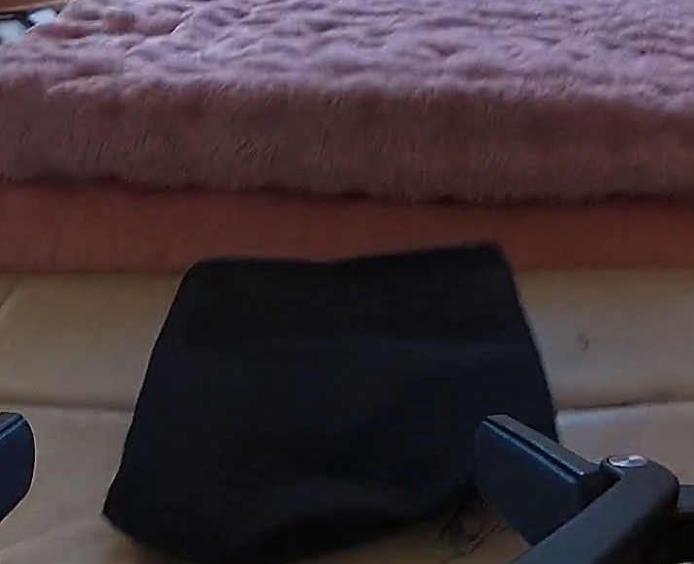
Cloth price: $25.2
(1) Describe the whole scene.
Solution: A piece of black fabric lies on a beige padded surface, with dark gripper fingers reaching in from the lower edges. Behind it is a fluffy pink blanket or cover over a flatter reddish-pink layer.
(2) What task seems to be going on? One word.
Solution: Folding
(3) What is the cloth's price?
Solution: $25.2
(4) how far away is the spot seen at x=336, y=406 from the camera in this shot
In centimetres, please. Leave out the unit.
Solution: 41.6
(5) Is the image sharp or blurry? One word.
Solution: Blurry
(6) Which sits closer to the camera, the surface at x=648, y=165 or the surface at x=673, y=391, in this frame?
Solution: surface at x=673, y=391
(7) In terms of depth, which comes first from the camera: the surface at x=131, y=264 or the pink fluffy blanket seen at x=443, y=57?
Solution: surface at x=131, y=264
